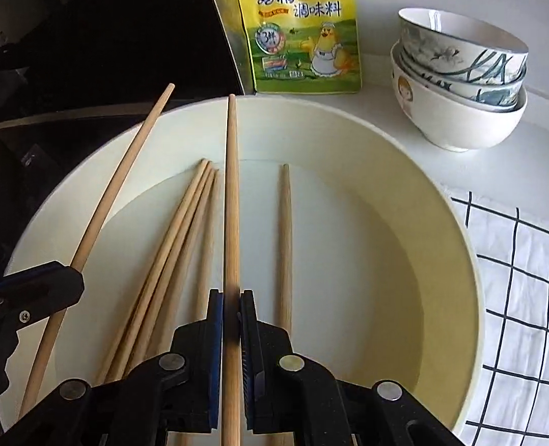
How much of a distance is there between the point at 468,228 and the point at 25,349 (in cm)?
34.0

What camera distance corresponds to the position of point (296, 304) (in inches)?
7.32

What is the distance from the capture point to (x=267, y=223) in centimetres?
22.0

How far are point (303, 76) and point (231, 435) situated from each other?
335 millimetres

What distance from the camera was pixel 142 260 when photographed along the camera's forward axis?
217 mm

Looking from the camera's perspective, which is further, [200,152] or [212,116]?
[200,152]

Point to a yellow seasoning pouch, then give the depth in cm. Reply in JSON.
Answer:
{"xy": [304, 25], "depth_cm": 28.7}

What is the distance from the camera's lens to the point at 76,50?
311 millimetres

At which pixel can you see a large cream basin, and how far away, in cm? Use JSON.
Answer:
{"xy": [421, 198], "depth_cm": 16.2}

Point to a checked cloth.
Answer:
(543, 315)

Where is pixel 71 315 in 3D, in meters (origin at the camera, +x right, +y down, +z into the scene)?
(-0.154, 0.072, 0.197)

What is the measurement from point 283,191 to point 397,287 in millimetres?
107

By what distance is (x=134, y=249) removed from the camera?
22.4cm

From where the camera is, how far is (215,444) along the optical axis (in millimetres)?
143

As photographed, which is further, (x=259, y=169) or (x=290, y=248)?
(x=259, y=169)

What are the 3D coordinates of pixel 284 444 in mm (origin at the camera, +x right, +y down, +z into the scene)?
(10, 120, 140)

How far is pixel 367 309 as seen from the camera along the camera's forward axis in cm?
17.8

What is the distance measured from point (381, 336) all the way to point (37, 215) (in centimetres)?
25.0

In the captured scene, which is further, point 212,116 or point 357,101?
point 357,101

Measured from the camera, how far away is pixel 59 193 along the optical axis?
0.197 meters
